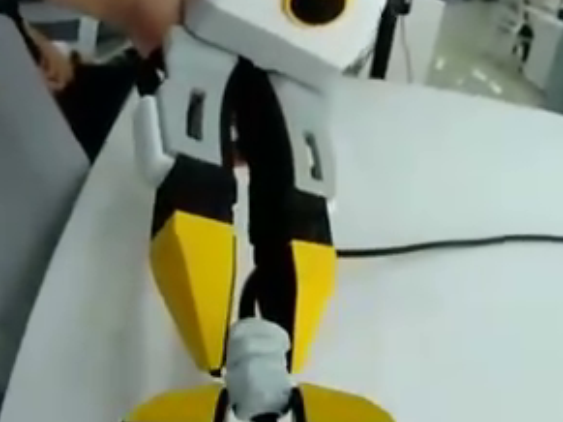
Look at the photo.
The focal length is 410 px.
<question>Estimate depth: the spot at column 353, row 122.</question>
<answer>about 19.1 in</answer>
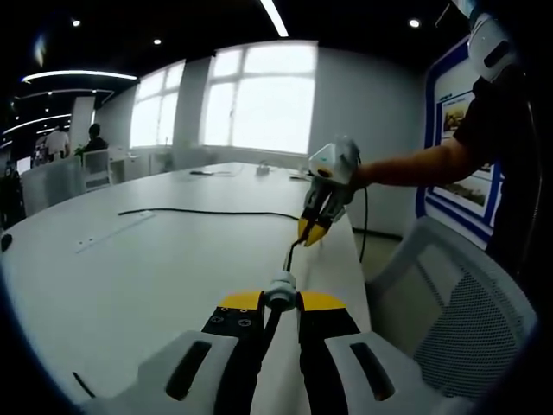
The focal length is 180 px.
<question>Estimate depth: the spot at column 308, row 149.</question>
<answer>about 90.2 in</answer>
